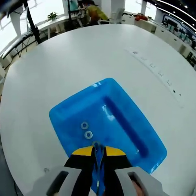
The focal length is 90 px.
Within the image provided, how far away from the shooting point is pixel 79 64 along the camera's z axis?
24.6cm

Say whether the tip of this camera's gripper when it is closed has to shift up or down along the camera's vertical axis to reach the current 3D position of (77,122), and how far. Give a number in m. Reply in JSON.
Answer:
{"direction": "up", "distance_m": 0.023}

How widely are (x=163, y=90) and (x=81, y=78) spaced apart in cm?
23.7

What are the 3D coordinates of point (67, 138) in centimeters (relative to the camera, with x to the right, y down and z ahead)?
(-5.8, 7.7, 14.6)

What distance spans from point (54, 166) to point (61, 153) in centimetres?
3.8

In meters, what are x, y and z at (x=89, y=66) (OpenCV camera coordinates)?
(-0.025, -0.091, 0.239)

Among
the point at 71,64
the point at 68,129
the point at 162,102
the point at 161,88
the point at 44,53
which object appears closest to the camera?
the point at 68,129

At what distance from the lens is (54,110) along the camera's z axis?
0.395 ft

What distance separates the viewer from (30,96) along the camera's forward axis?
0.197 meters

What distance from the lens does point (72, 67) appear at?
0.241 m

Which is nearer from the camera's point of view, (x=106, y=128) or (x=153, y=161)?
(x=153, y=161)

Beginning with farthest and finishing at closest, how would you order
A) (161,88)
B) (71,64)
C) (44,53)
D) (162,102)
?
(44,53) → (71,64) → (161,88) → (162,102)

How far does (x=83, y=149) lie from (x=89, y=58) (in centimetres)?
25.6

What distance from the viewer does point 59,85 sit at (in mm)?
210

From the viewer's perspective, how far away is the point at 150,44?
0.353 metres

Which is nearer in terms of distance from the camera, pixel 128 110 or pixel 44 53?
pixel 128 110

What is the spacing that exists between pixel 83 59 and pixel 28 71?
0.231 metres

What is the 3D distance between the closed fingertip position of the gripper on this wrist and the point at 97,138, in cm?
2.7

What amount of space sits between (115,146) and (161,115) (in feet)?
0.443

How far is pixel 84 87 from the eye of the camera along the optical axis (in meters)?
0.203

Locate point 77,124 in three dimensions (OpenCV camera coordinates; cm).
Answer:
(-4.0, 5.1, 15.9)

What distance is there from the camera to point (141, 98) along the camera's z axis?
0.616ft

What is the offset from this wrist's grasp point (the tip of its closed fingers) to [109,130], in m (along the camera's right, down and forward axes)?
(0.017, -0.010, 0.033)

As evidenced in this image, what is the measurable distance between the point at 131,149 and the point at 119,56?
0.272 metres

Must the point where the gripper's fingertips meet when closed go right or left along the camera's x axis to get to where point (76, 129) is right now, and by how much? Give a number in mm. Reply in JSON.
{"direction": "left", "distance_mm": 47}

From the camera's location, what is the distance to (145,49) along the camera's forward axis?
0.312 metres
